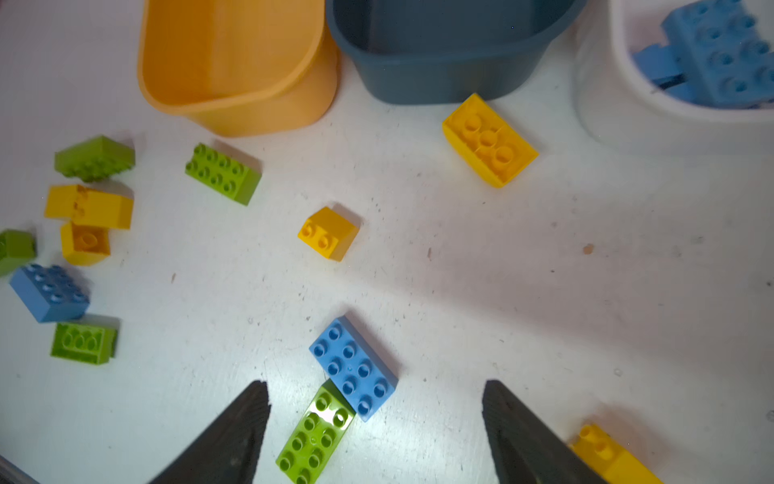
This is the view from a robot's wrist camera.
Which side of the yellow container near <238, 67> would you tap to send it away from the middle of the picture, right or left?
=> right
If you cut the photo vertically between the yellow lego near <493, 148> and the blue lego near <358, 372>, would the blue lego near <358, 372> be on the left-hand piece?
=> yes
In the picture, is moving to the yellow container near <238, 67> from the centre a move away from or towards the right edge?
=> away from
